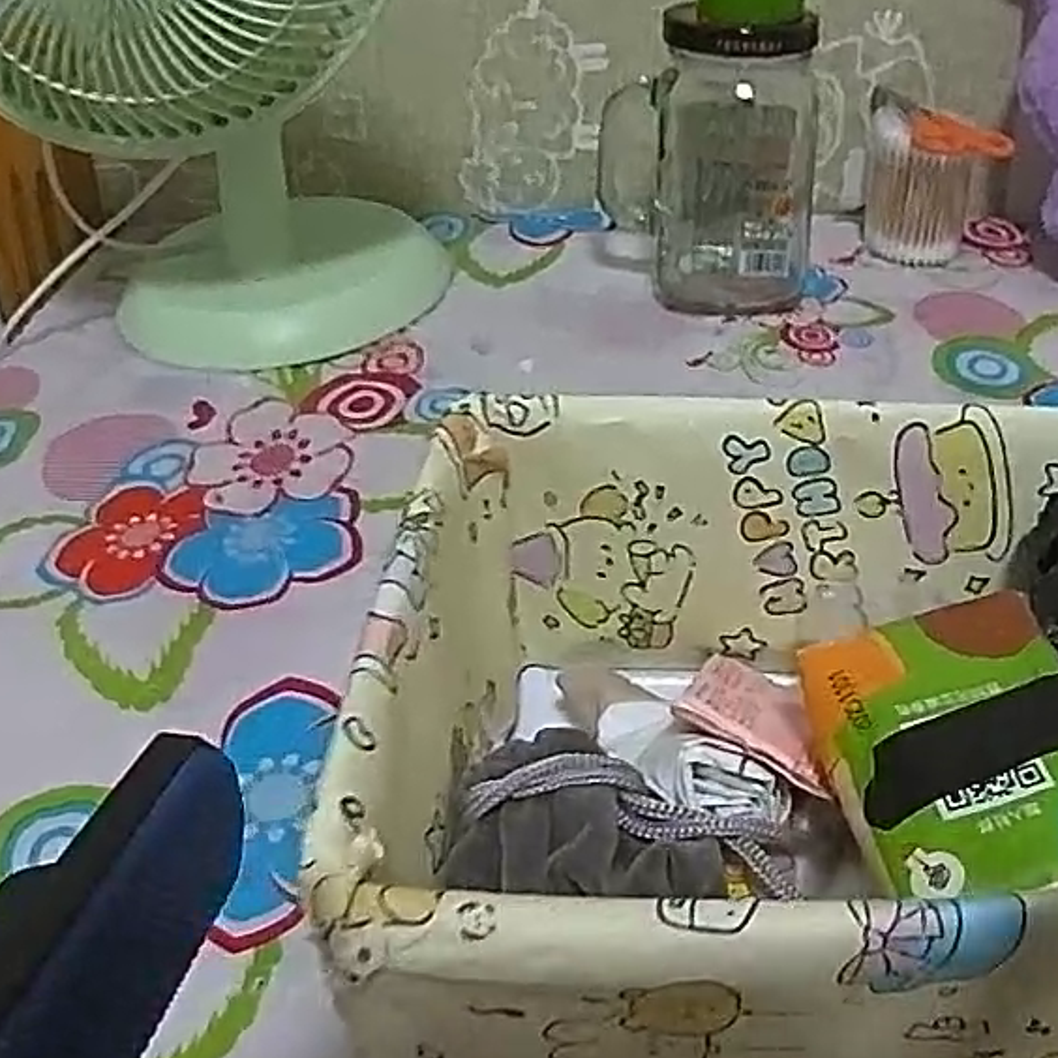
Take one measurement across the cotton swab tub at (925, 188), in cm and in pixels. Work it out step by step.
Actual size ≈ 6.6 cm
Edges: (870, 171), (984, 209)
Size in pixels = √((984 - 870)² + (209 - 171)²) = 120 px
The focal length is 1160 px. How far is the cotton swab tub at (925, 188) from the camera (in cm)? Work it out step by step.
Distance from the camera = focal length · actual size / size in pixels = 1160 · 6.6 / 120 = 63.8 cm
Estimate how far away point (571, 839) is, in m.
0.210
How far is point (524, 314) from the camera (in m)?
0.547
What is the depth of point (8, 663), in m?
0.325
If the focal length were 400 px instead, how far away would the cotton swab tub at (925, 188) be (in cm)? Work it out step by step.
Distance from the camera = focal length · actual size / size in pixels = 400 · 6.6 / 120 = 22.0 cm
